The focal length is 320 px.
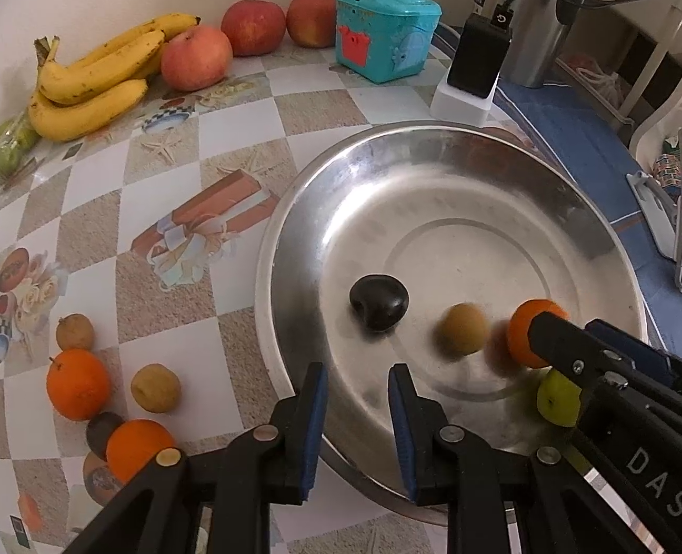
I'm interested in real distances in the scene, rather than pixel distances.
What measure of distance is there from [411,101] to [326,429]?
27.0cm

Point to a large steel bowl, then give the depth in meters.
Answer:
[328,190], 0.176 meters

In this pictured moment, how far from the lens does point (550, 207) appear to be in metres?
0.20

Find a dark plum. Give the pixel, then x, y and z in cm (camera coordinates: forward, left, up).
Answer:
(379, 302), at (15.0, -1.8, -1.2)

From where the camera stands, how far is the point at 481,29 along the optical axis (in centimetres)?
17.0

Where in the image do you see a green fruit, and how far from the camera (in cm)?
[557, 396], 12.7 cm

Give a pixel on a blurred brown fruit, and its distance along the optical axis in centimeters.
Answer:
(463, 336), 15.1 centimeters

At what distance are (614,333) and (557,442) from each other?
71 mm

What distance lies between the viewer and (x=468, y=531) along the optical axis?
43 millimetres

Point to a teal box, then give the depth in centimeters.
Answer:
(384,33), 21.7 centimeters

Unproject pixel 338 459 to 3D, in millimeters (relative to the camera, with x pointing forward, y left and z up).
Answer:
(108, 2, -69)

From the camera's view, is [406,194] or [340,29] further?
[340,29]

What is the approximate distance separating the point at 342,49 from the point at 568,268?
11.01 inches

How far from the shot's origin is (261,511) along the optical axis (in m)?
0.05

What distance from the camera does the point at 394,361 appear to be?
0.16 meters

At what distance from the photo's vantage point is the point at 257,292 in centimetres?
13.7

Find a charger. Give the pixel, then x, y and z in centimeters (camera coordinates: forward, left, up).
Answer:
(478, 59), at (19.3, -10.4, 17.1)

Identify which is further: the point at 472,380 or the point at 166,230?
the point at 166,230

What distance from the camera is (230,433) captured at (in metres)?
0.14

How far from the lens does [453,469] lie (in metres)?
0.07

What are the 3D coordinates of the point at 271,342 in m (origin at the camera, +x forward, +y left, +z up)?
(0.127, 0.028, -0.026)

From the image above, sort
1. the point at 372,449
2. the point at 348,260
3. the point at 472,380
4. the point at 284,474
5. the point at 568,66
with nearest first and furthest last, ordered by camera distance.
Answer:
1. the point at 284,474
2. the point at 372,449
3. the point at 472,380
4. the point at 348,260
5. the point at 568,66

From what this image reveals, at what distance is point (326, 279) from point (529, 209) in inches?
6.13
